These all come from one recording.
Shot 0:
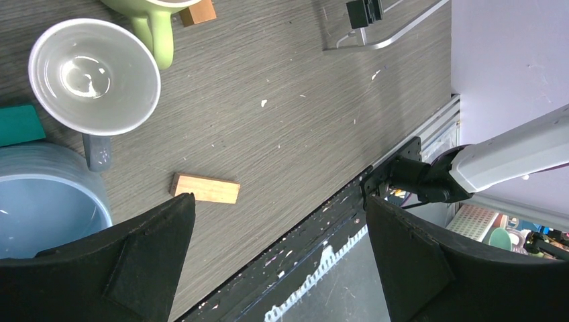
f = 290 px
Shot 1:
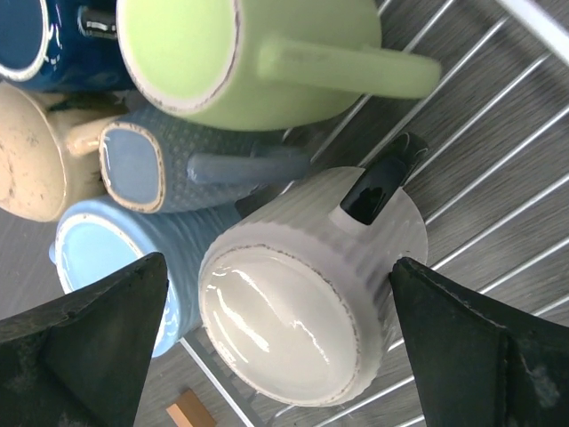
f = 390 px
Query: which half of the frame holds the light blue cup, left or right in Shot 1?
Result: left
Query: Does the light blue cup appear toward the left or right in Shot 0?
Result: left
